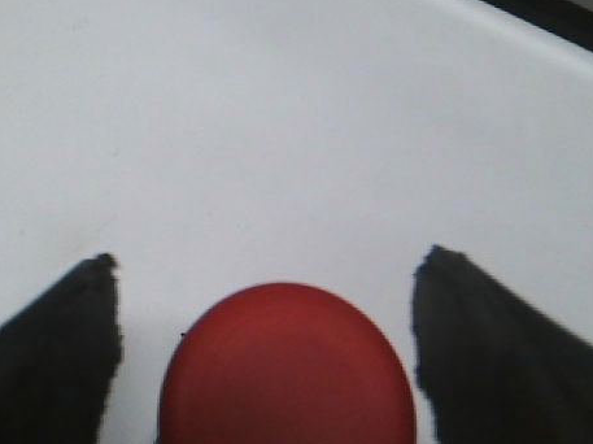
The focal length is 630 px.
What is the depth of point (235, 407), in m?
0.09
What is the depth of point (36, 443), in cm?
8.3
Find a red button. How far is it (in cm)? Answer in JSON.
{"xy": [287, 390], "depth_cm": 9.4}
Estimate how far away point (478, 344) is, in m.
0.09
